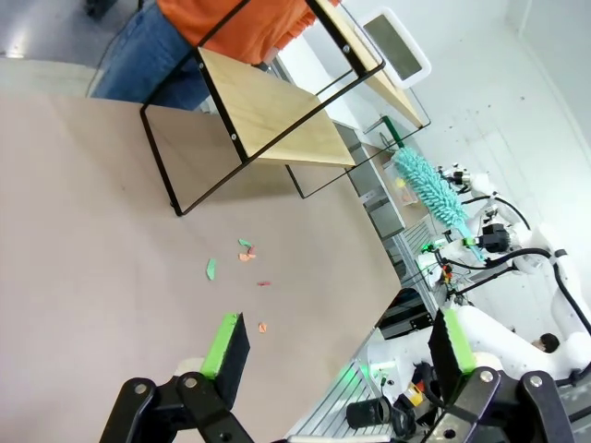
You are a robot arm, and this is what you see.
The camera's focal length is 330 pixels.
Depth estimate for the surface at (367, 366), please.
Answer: I'd estimate 94.0cm.
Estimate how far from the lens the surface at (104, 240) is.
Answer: I'd say 37.4cm.
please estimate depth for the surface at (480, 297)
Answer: It's about 352.0cm away.
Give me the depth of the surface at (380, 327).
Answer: The surface at (380, 327) sits about 208.5cm away.
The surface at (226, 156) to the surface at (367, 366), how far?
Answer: ~72.7cm
